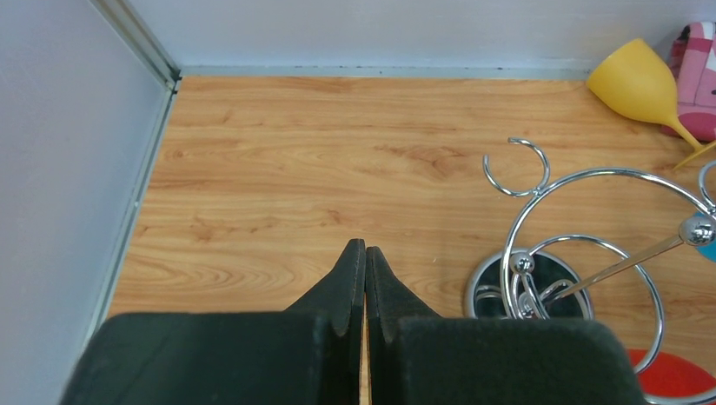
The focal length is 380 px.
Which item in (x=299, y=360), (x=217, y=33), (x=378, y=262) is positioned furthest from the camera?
(x=217, y=33)

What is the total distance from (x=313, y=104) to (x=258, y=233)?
0.723ft

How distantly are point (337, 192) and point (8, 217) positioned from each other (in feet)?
1.243

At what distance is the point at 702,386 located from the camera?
275 mm

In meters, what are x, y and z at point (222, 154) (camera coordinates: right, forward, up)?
(-0.206, 0.573, 0.073)

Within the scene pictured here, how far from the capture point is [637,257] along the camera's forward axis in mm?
214

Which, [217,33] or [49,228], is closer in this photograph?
[49,228]

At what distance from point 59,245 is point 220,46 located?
0.375 metres

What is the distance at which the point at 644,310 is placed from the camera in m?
0.431

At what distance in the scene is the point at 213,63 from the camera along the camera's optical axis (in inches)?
25.83

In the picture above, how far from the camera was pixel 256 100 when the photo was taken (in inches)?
23.89

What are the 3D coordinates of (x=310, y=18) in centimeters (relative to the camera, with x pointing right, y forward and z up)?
(-6.9, 55.3, 27.0)

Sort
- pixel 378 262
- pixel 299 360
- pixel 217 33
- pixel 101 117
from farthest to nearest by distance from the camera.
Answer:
pixel 217 33
pixel 101 117
pixel 378 262
pixel 299 360

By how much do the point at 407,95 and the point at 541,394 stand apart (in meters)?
0.587

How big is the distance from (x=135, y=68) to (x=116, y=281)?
1.097 feet

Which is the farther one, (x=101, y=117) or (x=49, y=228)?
(x=101, y=117)

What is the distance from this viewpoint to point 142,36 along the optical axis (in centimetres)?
59.2

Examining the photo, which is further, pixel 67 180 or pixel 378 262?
pixel 67 180

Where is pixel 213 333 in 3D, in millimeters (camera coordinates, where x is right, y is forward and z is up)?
(-13, 33, -11)

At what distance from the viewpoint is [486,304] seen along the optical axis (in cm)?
43.7

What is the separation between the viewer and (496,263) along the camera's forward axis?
45.8cm

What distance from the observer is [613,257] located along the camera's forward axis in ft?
1.505

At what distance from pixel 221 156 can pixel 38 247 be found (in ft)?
0.810
